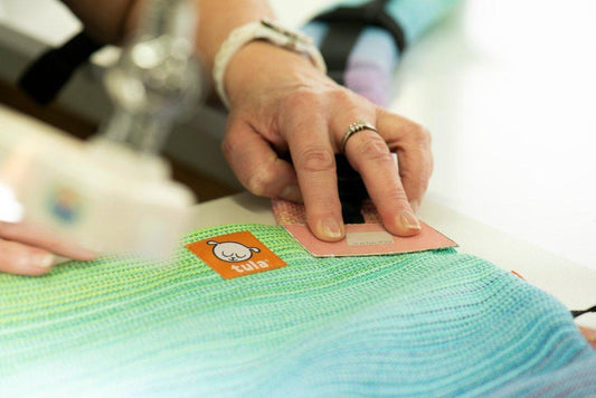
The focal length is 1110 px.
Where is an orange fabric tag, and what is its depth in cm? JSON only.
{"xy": [236, 255], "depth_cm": 54.3}
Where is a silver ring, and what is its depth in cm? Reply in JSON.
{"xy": [356, 130], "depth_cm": 60.5}
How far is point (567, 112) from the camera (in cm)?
78.2
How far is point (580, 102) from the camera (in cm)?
79.8
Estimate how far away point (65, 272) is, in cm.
51.0
